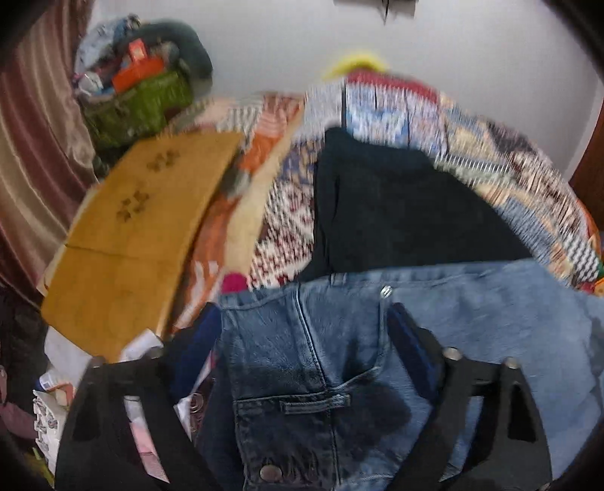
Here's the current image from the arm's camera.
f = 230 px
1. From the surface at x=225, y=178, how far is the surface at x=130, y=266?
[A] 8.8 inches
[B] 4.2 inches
A
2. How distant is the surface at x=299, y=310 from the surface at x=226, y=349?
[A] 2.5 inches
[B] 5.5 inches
A
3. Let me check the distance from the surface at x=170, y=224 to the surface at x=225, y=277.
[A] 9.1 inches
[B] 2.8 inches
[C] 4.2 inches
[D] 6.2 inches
D
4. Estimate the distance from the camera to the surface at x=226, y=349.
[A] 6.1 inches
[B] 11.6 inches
A
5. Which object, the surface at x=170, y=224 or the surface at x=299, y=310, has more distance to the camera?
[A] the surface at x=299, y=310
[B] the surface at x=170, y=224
B
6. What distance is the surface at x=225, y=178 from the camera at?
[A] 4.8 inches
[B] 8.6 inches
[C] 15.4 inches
C
